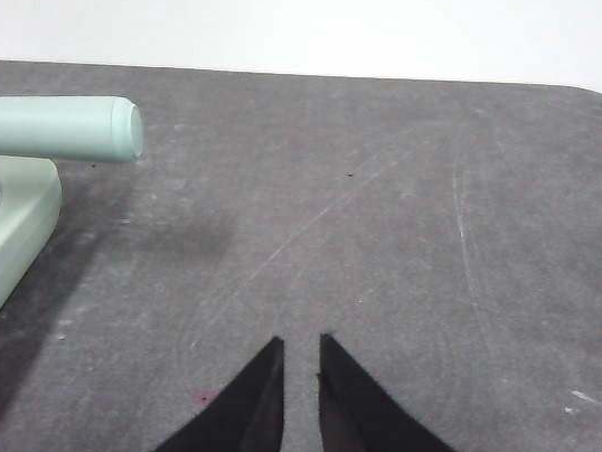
> I'd like to know how much farther the point at (525, 60) is than the point at (474, 332) from where the camera is. (in m)
Depth difference is 0.399 m.
> How much distance separates the camera from the point at (65, 138)? (in m)
Its depth is about 0.239 m.
> Quick one: depth of the point at (414, 179)? (in m)
0.459 m, roughly.
> what depth is the point at (335, 158) at
(in m)
Depth: 0.486 m.
> Give the depth of the point at (334, 163) relative to the camera. (in m)
It's roughly 0.476 m from the lens.
> Compute the norm of the vector from the point at (334, 163) to the point at (414, 179). (in m)
Best guess: 0.076 m.
> Give me the depth of the point at (360, 79). (in m)
Roughly 0.696 m.
